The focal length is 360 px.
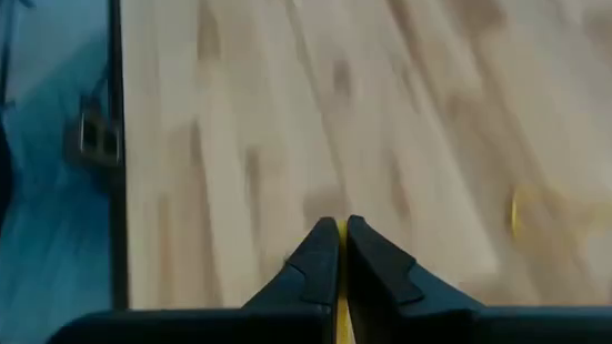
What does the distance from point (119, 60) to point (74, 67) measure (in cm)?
7.6

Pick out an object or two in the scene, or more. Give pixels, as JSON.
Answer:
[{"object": "yellow rubber band", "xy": [342, 323]}]

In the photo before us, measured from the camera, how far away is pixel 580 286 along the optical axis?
0.771ft

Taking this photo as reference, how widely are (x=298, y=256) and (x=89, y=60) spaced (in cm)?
51.0

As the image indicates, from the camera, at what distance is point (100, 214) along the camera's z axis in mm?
403

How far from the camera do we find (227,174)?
1.144 ft

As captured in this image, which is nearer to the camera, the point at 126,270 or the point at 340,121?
the point at 340,121

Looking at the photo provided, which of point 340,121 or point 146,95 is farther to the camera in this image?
point 146,95

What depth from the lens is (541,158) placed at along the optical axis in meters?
0.266

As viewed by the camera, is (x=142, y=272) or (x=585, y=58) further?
(x=142, y=272)

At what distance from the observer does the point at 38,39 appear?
1.718 feet

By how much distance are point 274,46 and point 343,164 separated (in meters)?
0.157

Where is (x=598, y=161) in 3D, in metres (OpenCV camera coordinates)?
(0.209, -0.008, 0.254)

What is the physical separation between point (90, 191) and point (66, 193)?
0.140 feet

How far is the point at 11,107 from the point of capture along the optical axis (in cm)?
49.3

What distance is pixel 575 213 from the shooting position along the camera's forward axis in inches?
9.79

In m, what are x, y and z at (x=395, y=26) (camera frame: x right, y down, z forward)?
(0.086, -0.139, 0.341)

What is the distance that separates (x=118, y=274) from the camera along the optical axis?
0.351 m
